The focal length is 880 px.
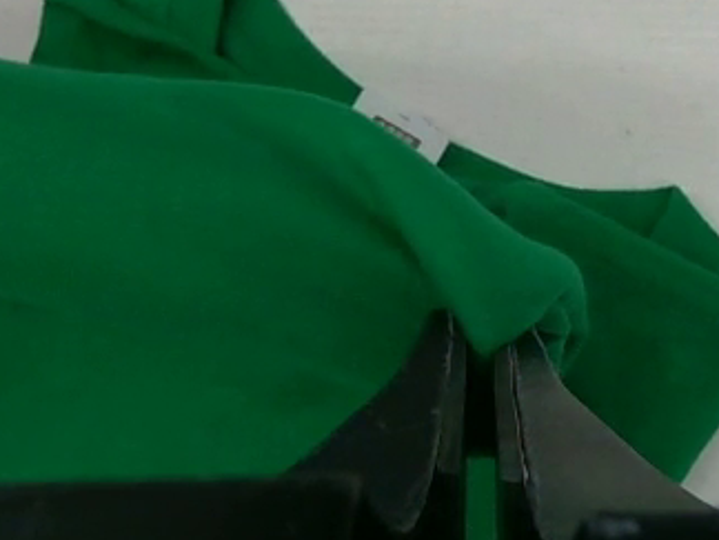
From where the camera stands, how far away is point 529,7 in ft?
0.89

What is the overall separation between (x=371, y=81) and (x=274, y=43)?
0.04 metres

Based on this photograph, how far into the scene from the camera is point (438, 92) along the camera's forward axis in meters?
0.28

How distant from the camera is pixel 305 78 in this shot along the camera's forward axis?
0.29m

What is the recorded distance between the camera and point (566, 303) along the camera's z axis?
13.8 centimetres

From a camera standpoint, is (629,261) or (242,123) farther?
(629,261)

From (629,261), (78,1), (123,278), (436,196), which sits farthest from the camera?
(78,1)

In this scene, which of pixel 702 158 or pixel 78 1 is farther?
pixel 78 1

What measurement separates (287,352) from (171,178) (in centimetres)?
3.9

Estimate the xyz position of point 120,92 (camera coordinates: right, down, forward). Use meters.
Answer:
(-0.045, -0.034, 0.172)

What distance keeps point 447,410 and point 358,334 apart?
2.47 inches

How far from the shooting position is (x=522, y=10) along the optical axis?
27.3 centimetres

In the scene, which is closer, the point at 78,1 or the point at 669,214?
the point at 669,214

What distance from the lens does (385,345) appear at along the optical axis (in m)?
0.16

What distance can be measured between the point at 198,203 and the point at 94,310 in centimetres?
3.6

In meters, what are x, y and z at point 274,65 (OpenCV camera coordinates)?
(-0.028, -0.068, 0.294)

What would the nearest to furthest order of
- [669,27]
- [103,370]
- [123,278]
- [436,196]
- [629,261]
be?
[436,196]
[123,278]
[103,370]
[629,261]
[669,27]

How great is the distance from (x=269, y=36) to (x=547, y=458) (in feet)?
0.78

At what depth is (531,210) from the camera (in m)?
0.23

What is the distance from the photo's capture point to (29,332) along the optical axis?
20.4 cm

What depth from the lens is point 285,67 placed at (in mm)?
293

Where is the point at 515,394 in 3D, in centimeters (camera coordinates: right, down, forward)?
(1.9, 1.5, 10.5)

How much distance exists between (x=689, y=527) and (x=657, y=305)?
201mm
